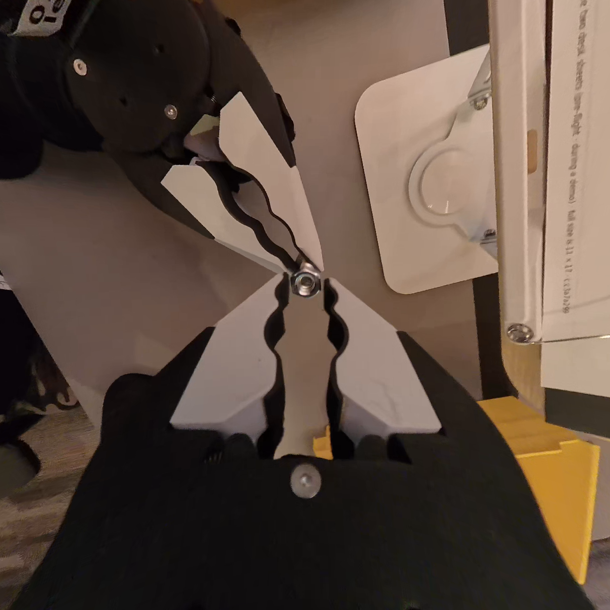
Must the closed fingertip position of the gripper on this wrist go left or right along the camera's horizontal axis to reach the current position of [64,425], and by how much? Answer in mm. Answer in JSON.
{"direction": "left", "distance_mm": 1243}

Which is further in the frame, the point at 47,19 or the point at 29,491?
the point at 29,491

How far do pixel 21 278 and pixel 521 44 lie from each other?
516 millimetres

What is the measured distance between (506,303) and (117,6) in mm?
237

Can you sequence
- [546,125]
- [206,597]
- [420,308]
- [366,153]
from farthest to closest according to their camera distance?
[420,308] > [366,153] > [546,125] > [206,597]

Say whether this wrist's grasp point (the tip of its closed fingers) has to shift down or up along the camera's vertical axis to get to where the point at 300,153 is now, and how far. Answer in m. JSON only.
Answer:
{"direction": "up", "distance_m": 0.153}

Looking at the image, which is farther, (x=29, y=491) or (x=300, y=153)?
(x=29, y=491)

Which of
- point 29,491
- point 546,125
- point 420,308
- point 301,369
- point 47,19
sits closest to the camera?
point 47,19

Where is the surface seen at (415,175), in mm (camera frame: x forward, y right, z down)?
(279, 121, -141)

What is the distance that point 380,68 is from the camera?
0.260 m

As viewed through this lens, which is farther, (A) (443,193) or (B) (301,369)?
(B) (301,369)

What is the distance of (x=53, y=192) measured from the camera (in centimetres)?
30.1

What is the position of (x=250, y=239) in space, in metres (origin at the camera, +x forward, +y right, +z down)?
(0.157, -0.033, -0.040)

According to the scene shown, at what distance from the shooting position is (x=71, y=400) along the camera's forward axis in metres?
0.413

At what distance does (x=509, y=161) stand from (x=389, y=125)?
0.622ft

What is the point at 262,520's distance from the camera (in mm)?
44

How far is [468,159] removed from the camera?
0.890 ft

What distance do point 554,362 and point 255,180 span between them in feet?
0.664

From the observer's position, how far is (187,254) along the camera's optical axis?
0.318 m

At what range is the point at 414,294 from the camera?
1.063 feet

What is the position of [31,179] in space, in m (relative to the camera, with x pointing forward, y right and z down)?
(0.298, -0.319, -0.146)

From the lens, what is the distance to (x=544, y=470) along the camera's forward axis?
320 mm

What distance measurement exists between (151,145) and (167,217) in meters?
0.193

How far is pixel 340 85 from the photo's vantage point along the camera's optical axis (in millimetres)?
265

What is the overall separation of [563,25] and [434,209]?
0.593 ft

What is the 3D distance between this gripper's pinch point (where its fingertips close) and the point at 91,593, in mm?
132

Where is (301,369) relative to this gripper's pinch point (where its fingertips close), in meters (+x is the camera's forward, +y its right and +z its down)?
(0.205, -0.006, 0.105)
